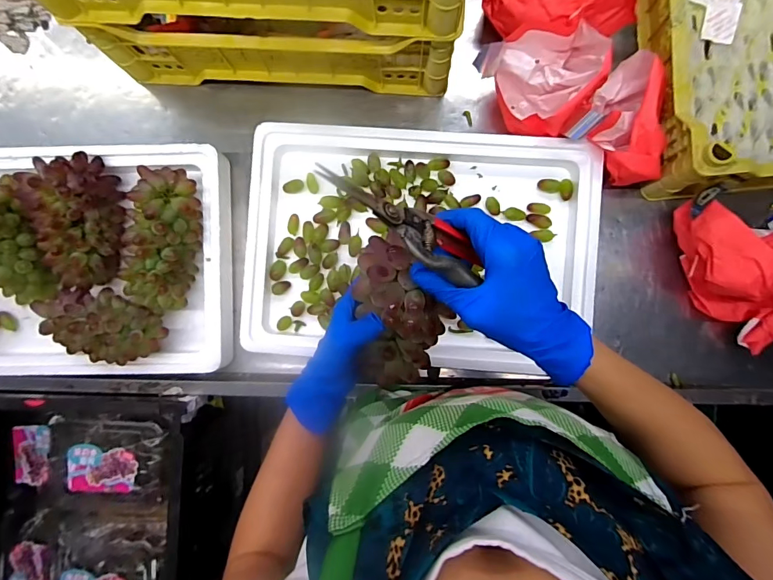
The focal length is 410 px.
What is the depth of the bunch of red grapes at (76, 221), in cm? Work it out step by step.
Edge pixels: (78, 151), (78, 289)
Actual span ~ 17.2 cm
Apparent span = 289 - 151 = 138 px
Depth = focal length * actual span / apparent span = 410 * 17.2 / 138 = 51.1 cm
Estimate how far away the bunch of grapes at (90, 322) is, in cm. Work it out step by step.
Edge pixels: (39, 302), (144, 357)
Actual span ~ 15.1 cm
Apparent span = sqrt((144 - 39)**2 + (357 - 302)**2) = 119 px
Depth = focal length * actual span / apparent span = 410 * 15.1 / 119 = 52.0 cm
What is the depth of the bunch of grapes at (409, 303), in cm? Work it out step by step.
Edge pixels: (390, 229), (407, 384)
Actual span ~ 13.5 cm
Apparent span = sqrt((407 - 390)**2 + (384 - 229)**2) = 156 px
Depth = focal length * actual span / apparent span = 410 * 13.5 / 156 = 35.5 cm
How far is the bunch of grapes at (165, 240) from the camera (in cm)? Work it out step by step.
Edge pixels: (168, 167), (156, 312)
Actual span ~ 18.3 cm
Apparent span = sqrt((168 - 156)**2 + (312 - 167)**2) = 145 px
Depth = focal length * actual span / apparent span = 410 * 18.3 / 145 = 51.7 cm
